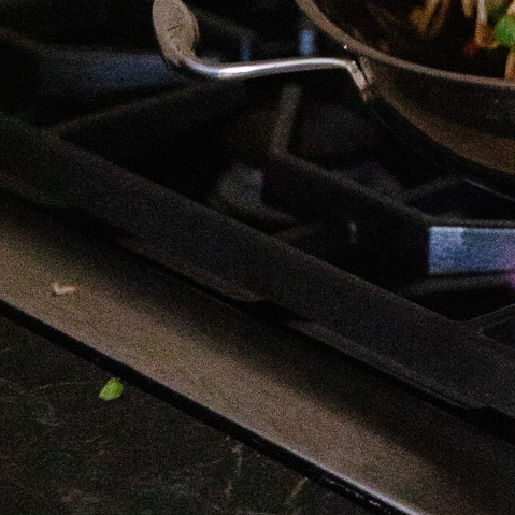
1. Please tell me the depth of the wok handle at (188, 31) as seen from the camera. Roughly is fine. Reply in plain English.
Around 1.2 m.
